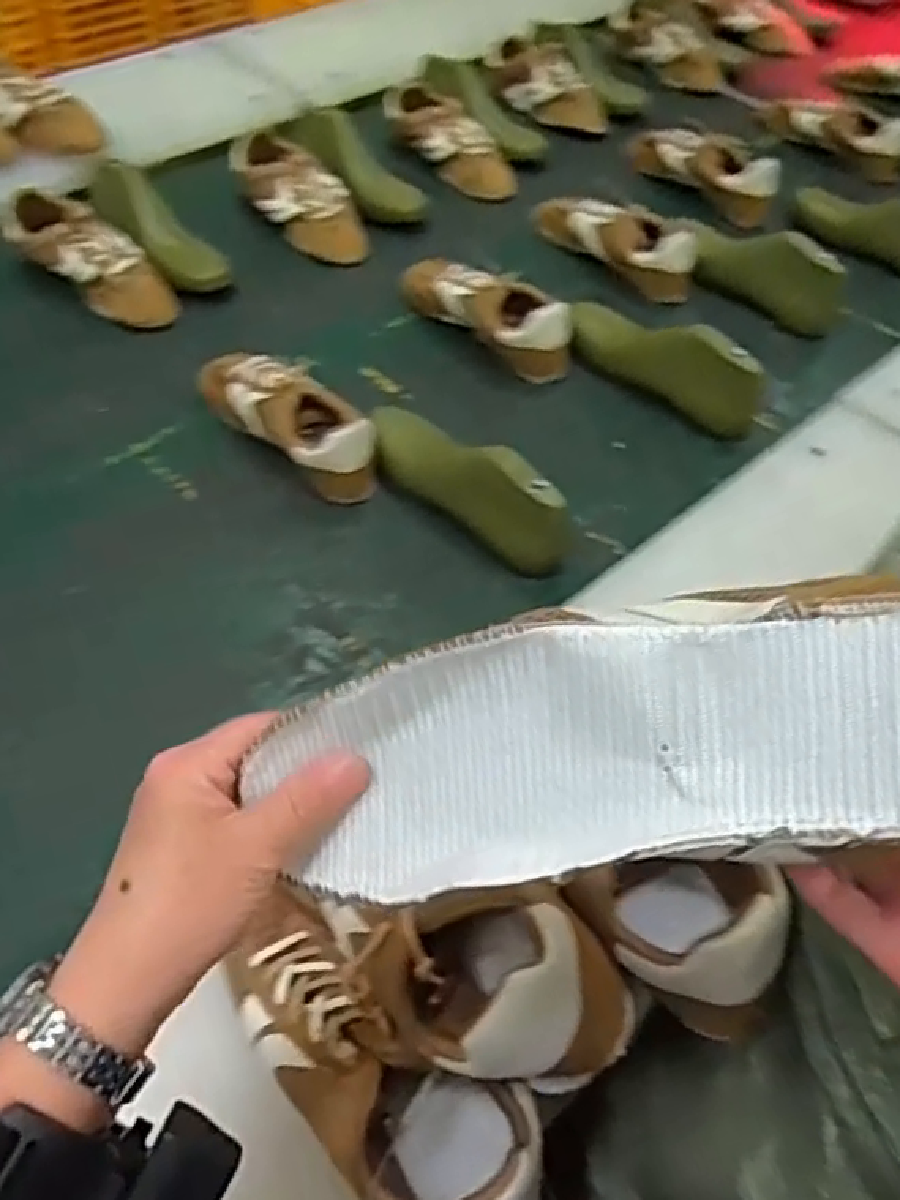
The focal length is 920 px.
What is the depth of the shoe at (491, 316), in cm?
100.5
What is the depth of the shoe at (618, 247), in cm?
111.6
